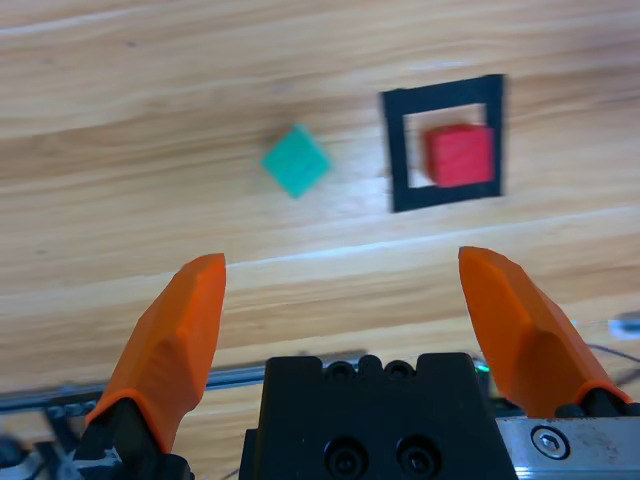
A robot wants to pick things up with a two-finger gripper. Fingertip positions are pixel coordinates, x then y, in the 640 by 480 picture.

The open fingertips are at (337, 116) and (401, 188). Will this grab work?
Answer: No

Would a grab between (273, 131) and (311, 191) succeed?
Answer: Yes

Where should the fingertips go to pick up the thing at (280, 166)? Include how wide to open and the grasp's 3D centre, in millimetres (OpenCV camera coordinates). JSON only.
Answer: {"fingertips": [[269, 182], [326, 132]], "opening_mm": 63, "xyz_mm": [-18, -70, 325]}

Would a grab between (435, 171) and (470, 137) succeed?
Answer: No

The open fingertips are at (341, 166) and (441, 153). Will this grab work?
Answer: No

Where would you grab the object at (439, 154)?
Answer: [[430, 201], [472, 99]]

